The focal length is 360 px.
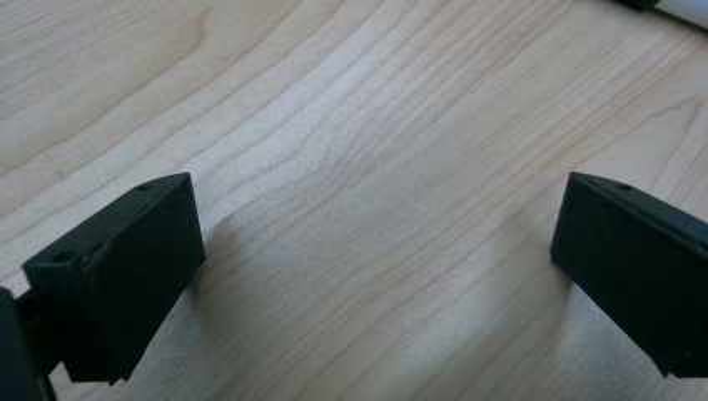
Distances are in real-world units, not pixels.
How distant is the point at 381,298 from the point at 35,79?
0.422 feet

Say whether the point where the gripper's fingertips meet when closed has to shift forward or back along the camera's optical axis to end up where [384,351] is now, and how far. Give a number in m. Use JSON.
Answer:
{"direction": "back", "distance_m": 0.020}

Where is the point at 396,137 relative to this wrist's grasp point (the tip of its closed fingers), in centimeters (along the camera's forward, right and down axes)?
(0.1, 0.8, -1.4)

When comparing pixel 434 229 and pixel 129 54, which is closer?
pixel 434 229

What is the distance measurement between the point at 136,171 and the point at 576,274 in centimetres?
11.7

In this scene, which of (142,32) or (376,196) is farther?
(142,32)

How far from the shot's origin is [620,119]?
0.112m

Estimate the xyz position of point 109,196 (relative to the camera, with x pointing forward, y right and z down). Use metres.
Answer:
(0.101, -0.069, -0.001)

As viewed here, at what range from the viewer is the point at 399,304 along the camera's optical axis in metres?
0.092

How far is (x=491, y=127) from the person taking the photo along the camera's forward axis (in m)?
0.111

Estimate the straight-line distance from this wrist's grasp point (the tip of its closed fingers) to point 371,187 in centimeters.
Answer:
0.5

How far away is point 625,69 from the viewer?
11.9 centimetres

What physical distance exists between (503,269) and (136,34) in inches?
5.48

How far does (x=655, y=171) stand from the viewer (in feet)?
0.345

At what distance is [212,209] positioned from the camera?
100mm

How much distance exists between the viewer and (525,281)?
0.309ft

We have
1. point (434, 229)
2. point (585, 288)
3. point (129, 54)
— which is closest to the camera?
point (585, 288)

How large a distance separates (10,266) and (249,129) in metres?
0.071

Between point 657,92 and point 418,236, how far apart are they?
0.306ft

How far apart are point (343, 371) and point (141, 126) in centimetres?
9.2

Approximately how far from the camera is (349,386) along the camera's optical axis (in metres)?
0.084

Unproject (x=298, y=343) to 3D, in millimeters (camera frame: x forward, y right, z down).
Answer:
(88, -14, 35)

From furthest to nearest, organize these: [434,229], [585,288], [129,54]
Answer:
[129,54]
[434,229]
[585,288]

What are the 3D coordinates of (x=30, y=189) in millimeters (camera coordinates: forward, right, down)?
(101, -91, -3)

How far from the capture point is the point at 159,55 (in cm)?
12.0

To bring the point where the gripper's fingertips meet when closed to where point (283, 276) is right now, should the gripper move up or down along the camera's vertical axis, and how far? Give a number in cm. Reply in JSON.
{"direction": "down", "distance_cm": 2.4}

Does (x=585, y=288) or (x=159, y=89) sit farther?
(x=159, y=89)
